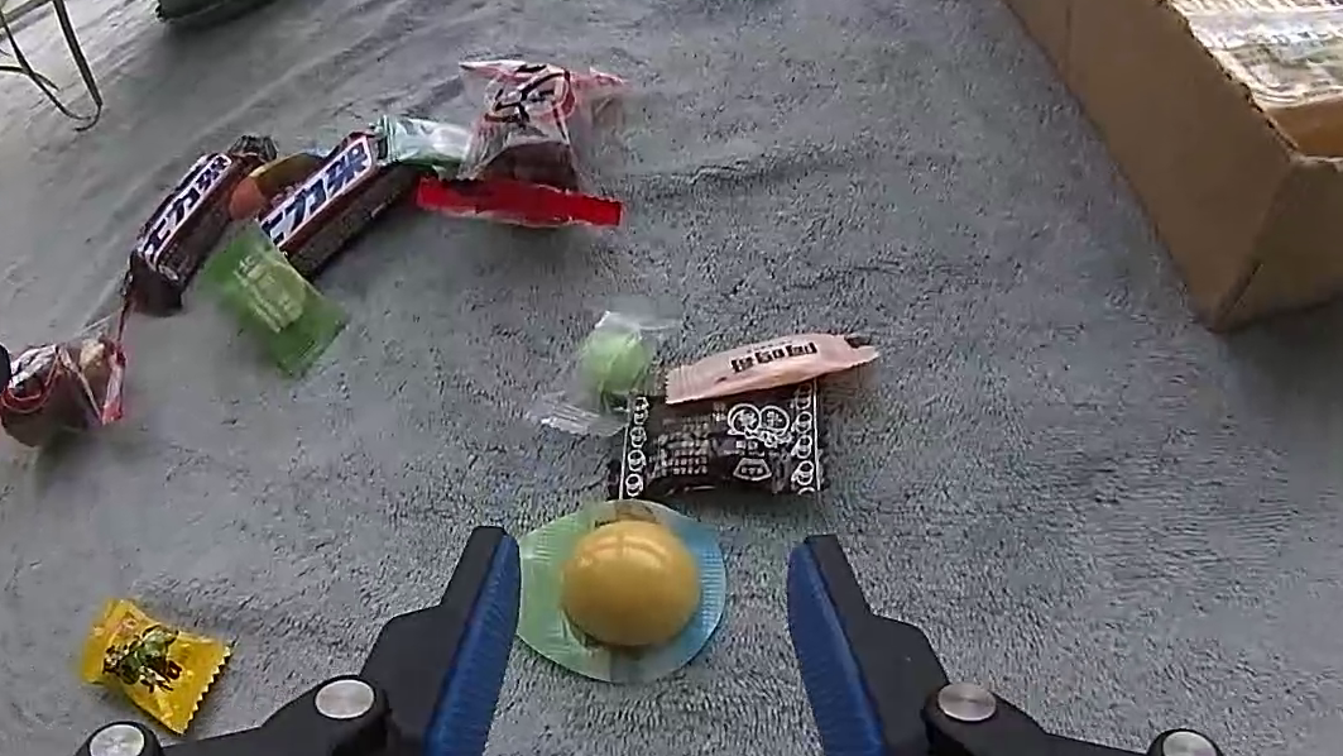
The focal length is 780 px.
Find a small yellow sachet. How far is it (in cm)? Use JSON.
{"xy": [152, 660], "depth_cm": 16.5}
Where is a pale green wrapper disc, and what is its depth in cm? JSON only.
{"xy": [542, 593], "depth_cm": 16.6}
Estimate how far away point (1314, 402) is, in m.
0.149
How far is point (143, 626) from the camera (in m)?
0.172
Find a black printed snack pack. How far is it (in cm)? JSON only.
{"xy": [730, 449], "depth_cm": 16.9}
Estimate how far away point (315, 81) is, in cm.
30.6
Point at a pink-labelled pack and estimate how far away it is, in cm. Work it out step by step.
Pixel: (775, 363)
Edges: (663, 387), (869, 345)
Apparent size = √((869 − 663)² + (387 − 345)²) = 210 px
Real size ≈ 5.0 cm
Distance = focal length × real size ÷ apparent size = 780 × 5.0 ÷ 210 = 18.6 cm
